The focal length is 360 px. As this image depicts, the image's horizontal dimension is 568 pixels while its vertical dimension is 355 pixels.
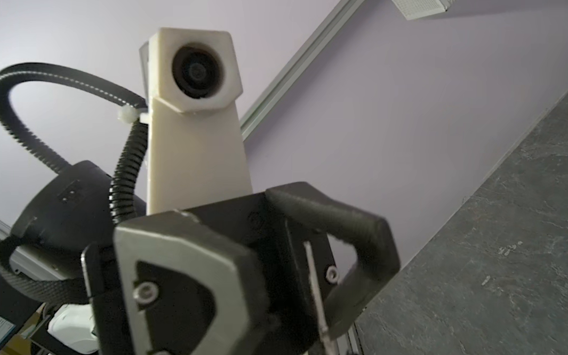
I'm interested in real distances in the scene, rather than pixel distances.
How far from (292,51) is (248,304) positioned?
0.59 m

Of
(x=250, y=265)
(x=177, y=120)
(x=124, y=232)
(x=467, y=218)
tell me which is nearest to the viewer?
(x=250, y=265)

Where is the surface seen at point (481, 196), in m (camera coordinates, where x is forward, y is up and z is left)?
(0.599, -0.032, -0.354)

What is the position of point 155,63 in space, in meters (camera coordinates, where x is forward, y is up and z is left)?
(0.155, 0.044, 0.051)

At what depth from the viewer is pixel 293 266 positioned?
0.504ft

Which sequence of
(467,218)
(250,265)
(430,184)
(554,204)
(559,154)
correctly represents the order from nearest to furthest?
(250,265) → (554,204) → (559,154) → (467,218) → (430,184)

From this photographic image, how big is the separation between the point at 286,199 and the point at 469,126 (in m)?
0.61

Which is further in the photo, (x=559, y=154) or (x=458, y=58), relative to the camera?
(x=458, y=58)

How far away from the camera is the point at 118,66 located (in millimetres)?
641

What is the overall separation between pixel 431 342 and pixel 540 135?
0.38 metres

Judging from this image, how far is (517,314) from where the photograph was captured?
0.41 metres

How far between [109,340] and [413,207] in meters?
0.62

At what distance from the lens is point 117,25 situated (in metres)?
0.63

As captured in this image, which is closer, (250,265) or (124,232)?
(250,265)

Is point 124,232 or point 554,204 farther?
point 554,204

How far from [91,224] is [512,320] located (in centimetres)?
45.8

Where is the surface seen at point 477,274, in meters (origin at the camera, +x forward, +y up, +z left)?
(0.501, -0.135, -0.289)

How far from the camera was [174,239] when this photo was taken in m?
0.10

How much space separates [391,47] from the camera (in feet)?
2.02

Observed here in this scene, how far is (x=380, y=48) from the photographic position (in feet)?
2.02

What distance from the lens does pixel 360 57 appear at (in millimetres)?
620

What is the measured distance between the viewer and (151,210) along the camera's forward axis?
157 millimetres

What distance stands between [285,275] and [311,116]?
50.5cm
